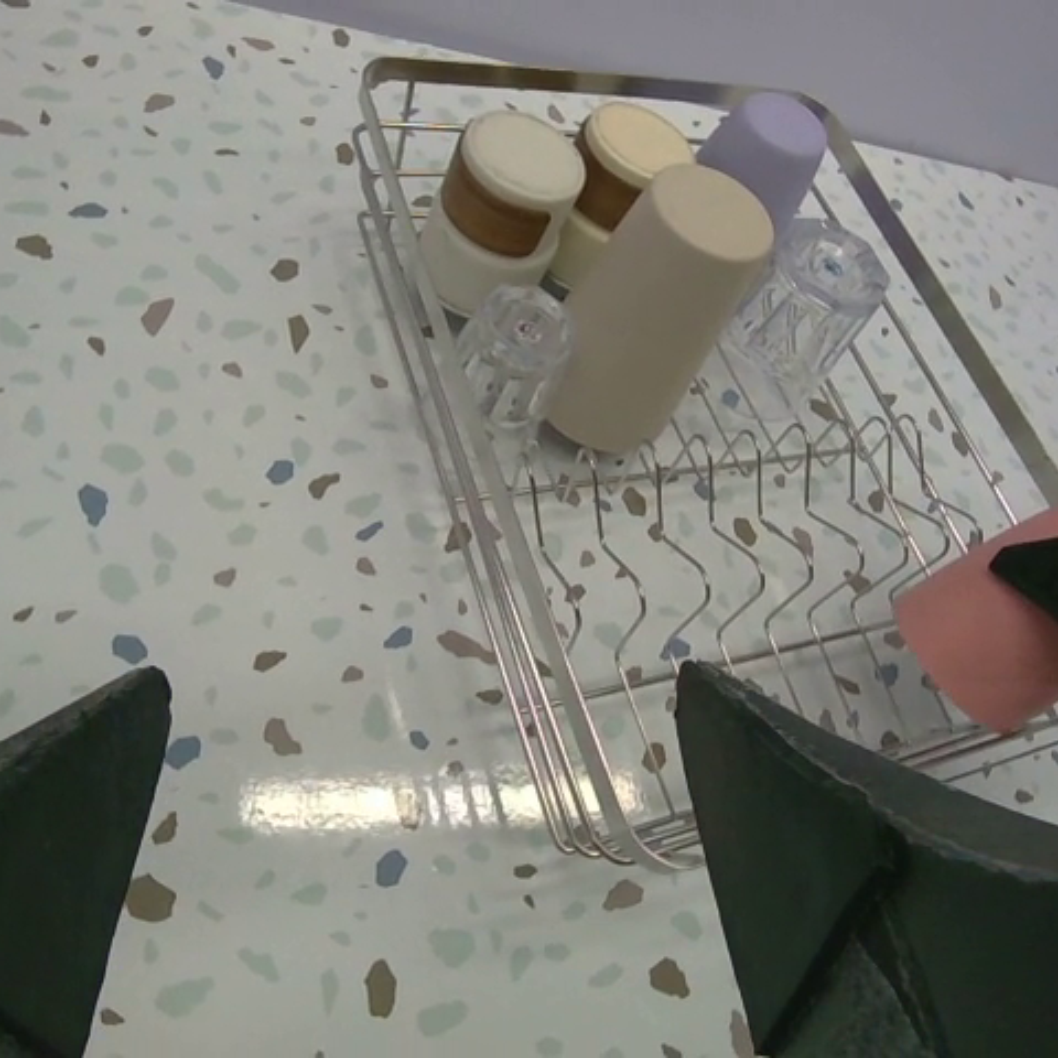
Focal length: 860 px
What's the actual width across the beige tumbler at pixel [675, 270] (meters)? around 0.068 m
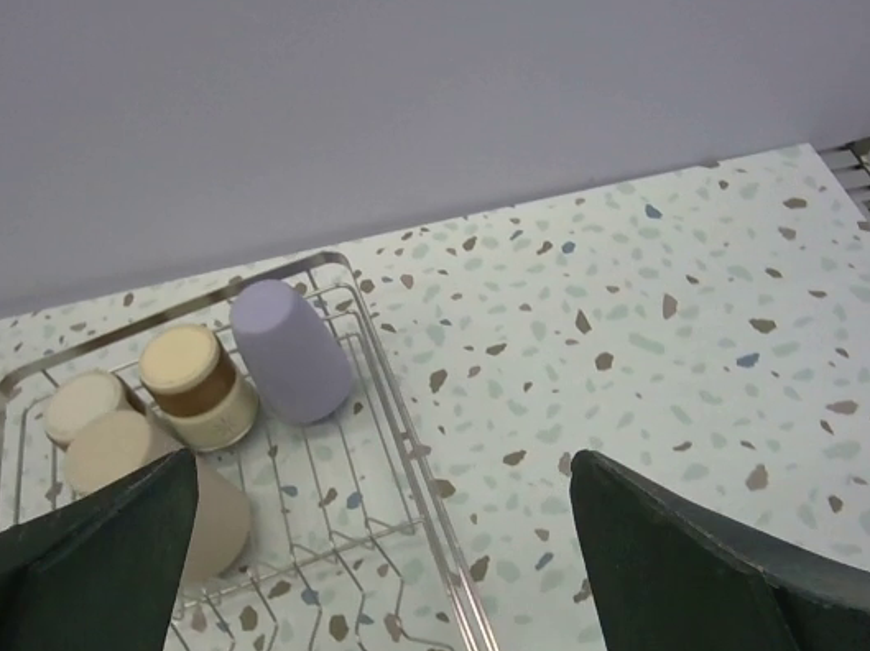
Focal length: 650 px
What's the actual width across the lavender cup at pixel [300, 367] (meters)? around 0.066 m
